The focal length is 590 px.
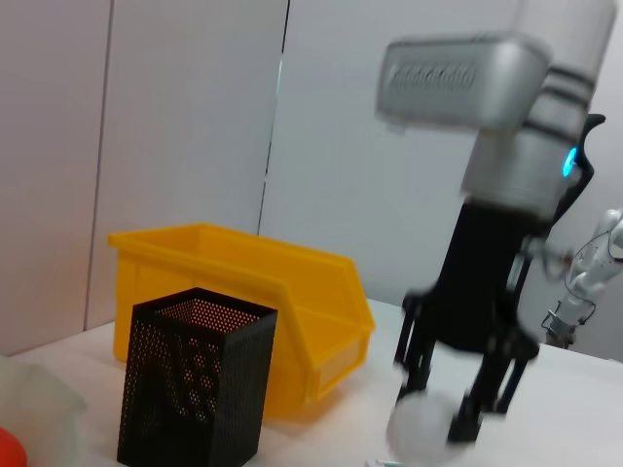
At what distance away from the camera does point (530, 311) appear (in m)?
2.471

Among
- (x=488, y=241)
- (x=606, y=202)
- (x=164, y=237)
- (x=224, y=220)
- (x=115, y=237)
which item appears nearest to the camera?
(x=488, y=241)

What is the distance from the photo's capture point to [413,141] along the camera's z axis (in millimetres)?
893

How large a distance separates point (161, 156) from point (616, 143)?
2.160 metres

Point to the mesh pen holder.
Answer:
(196,390)

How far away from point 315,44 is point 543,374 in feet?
1.853

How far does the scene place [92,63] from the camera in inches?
21.71

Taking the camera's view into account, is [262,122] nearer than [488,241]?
No

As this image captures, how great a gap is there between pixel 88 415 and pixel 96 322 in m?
0.192

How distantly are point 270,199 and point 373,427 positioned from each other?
0.523 meters

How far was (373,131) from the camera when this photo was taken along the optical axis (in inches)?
35.69

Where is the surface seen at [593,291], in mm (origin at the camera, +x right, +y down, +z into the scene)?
(890, 171, 1851)

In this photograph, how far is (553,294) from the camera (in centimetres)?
243.9

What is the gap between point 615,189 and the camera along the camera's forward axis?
2344 millimetres

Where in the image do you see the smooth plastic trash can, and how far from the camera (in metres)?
(311, 322), 0.594 metres

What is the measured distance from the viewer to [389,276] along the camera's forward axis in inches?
36.75

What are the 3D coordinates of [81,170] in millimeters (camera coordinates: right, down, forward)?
(-212, -62, 566)

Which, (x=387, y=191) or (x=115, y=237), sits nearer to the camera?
(x=115, y=237)

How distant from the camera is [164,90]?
658 millimetres
